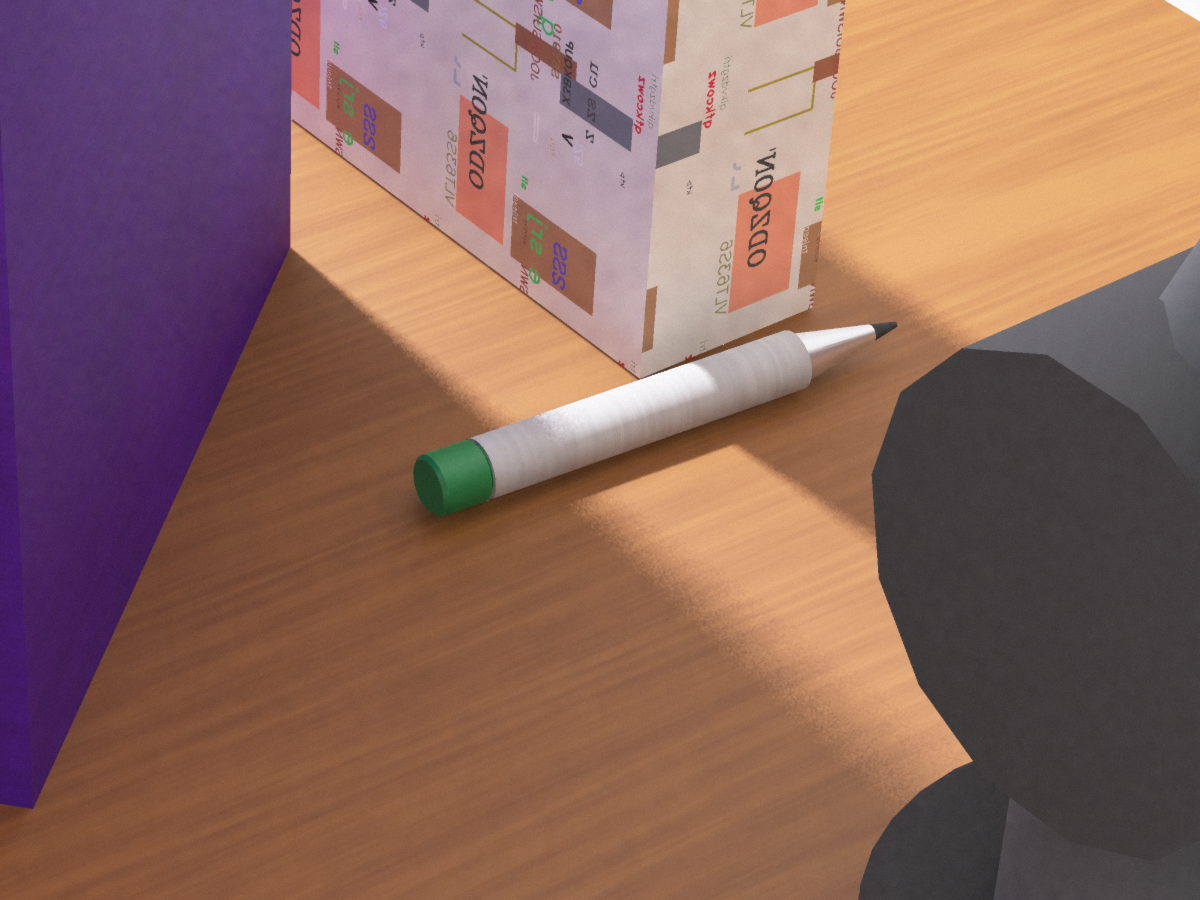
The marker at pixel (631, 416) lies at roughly 888 millimetres from the camera.
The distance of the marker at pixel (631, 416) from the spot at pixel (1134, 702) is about 282 millimetres.
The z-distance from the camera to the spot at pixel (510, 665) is 828 millimetres.
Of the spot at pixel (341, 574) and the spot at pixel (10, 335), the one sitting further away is the spot at pixel (341, 574).
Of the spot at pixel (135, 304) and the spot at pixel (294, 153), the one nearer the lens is the spot at pixel (135, 304).
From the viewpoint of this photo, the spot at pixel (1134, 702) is 623 millimetres away.
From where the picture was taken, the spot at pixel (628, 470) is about 892 millimetres away.
